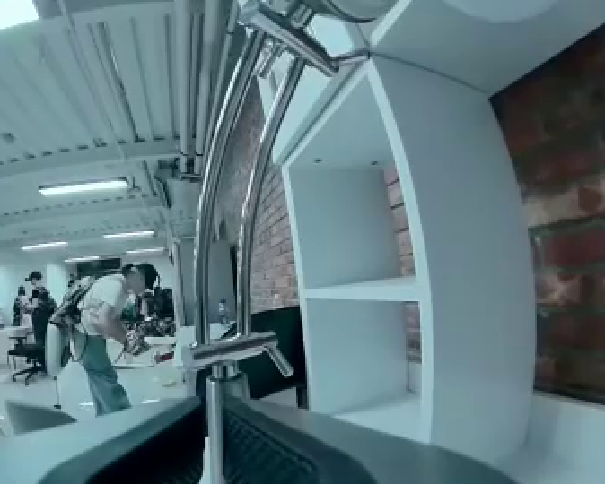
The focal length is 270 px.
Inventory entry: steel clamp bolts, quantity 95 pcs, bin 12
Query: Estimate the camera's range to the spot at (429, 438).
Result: about 22.8 cm
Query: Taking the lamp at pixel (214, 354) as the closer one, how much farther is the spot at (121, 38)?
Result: about 128.2 cm
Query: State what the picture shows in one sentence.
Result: It shows a workspace with a metal rod-and-clamp frame in front, a white shelving unit by a brick wall on the right, and a person leaning forward on the left.
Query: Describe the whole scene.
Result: This is a wide-angle, teal-tinted view of an indoor workspace with a white ribbed ceiling and long bright lights. Shiny metal rods and clamps rise through the middle, beside a white shelving unit set against a brick wall. On the left, a person in a light top and wearing something on their back leans forward, with more people and office chairs behind.
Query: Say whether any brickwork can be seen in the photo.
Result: Yes, it can.
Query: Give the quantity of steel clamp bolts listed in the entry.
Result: 95 pcs
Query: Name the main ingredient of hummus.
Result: Chickpeas
